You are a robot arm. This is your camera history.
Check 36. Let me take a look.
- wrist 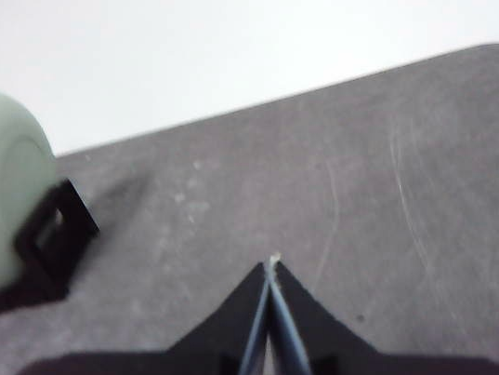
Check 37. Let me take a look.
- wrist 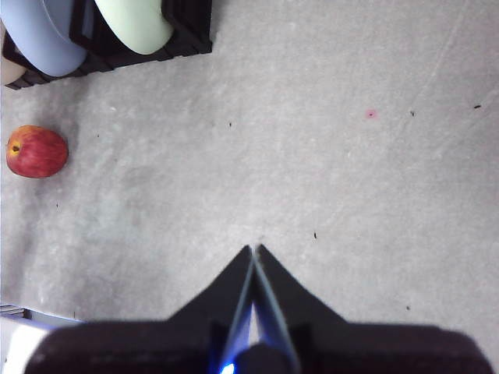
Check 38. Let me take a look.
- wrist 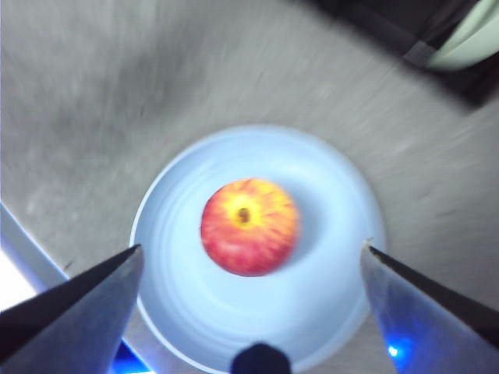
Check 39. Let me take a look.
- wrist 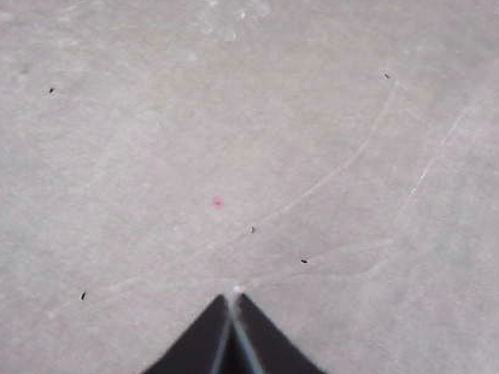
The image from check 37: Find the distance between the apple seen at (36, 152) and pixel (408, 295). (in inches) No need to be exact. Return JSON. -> {"result_in": 19}
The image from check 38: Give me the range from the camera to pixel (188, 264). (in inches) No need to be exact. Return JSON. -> {"result_in": 12}
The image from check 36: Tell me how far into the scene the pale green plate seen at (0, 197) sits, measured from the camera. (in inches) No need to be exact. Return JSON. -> {"result_in": 16}
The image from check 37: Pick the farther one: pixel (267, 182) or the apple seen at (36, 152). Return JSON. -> {"result": "apple seen at (36, 152)"}
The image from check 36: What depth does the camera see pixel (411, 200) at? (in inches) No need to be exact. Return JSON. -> {"result_in": 16}
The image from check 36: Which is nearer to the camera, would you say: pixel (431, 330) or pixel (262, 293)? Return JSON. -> {"result": "pixel (262, 293)"}
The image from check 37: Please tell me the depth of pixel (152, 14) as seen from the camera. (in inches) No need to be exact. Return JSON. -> {"result_in": 15}
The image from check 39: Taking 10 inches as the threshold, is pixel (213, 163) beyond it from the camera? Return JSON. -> {"result": true}
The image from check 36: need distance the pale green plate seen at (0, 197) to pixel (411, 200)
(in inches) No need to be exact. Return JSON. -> {"result_in": 15}
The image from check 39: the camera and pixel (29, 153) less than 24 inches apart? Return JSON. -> {"result": true}
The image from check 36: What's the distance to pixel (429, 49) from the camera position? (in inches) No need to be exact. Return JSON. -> {"result_in": 29}
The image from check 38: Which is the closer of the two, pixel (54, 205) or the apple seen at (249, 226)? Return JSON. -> {"result": "apple seen at (249, 226)"}
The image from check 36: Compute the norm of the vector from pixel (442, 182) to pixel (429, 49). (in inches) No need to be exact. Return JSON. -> {"result_in": 16}
